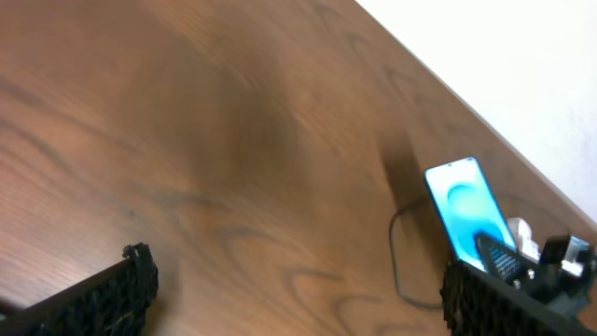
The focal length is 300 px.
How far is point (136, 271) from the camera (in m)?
0.089
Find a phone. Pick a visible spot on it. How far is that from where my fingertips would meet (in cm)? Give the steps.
Where the fingertips would meet: pixel (298, 275), depth ~ 9.5 cm
Phone: pixel (467, 208), depth ~ 38.3 cm
Forward = object depth - fingertip depth = 38.3 - 9.5 = 28.8 cm
Right of the fingertips ~ 21.2 cm
Down from the fingertips ~ 1.7 cm
Total distance = sqrt(forward**2 + right**2 + down**2) = sqrt(28.8**2 + 21.2**2 + 1.7**2) = 35.8 cm
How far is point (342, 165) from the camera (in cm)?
53.9
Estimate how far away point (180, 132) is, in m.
0.425
